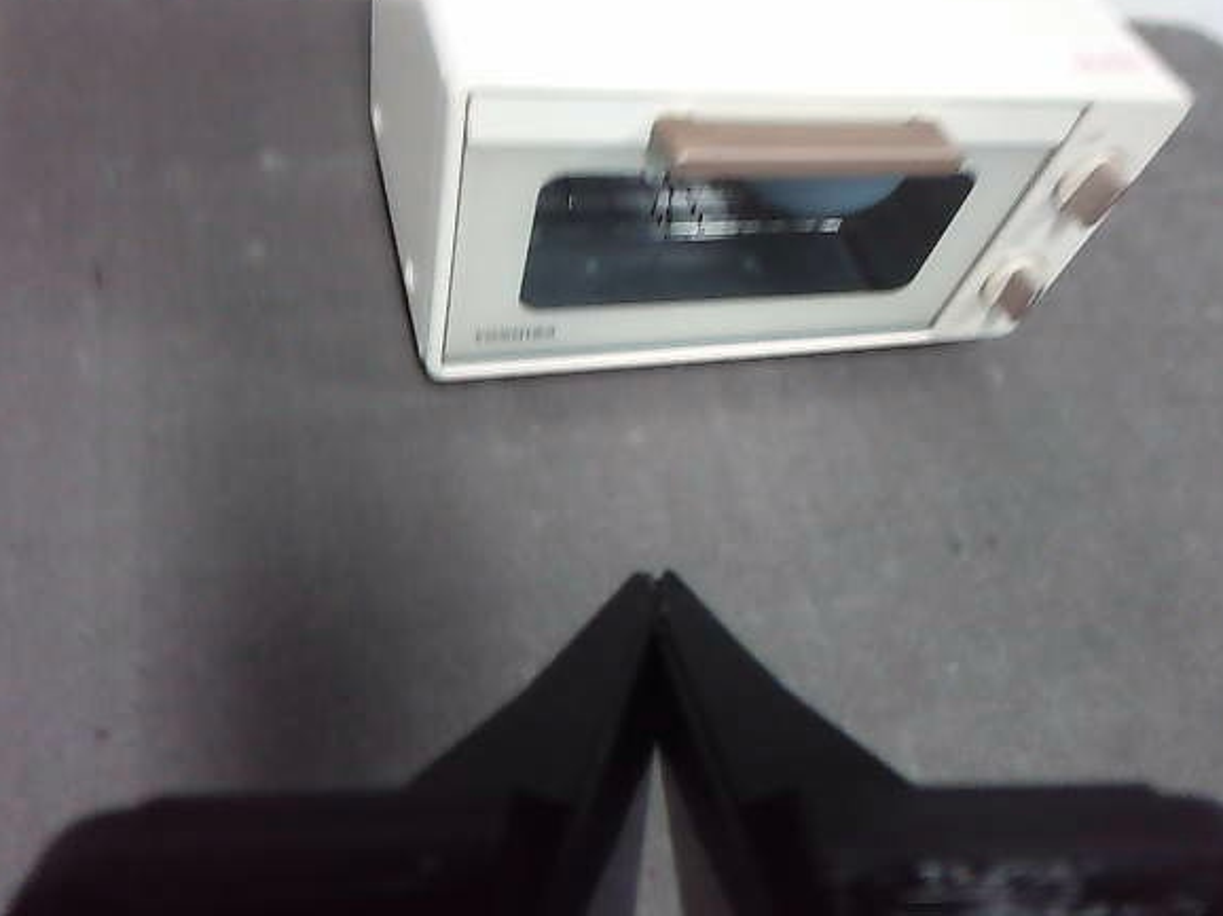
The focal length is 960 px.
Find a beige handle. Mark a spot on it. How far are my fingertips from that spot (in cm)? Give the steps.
Where the fingertips would meet: at (660, 640), depth ≈ 12.3 cm
Beige handle: at (695, 149), depth ≈ 36.5 cm
Forward = object depth - fingertip depth = 36.5 - 12.3 = 24.2 cm
Right of the fingertips ≈ 1.5 cm
Down from the fingertips ≈ -12.9 cm
Total distance = √(forward² + right² + down²) = √(24.2² + 1.5² + (-12.9)²) = 27.5 cm
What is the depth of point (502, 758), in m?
0.083
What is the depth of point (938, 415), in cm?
57.9
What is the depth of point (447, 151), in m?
0.368
